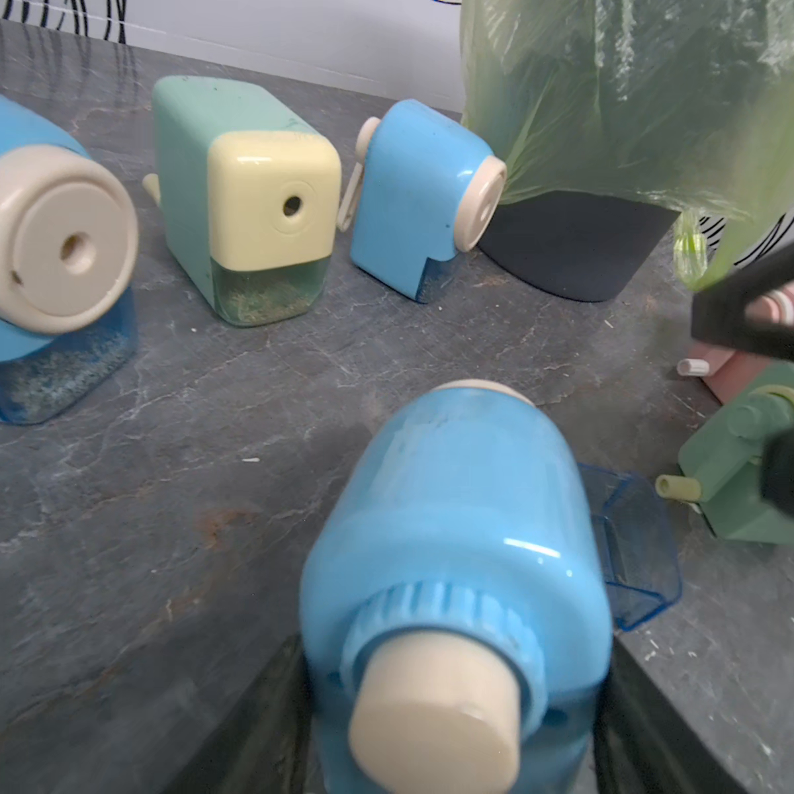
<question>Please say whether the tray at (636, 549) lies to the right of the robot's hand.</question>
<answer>Yep</answer>
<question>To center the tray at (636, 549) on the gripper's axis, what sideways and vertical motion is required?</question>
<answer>Right 89 mm, down 63 mm.</answer>
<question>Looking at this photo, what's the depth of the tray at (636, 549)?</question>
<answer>Roughly 207 mm.</answer>
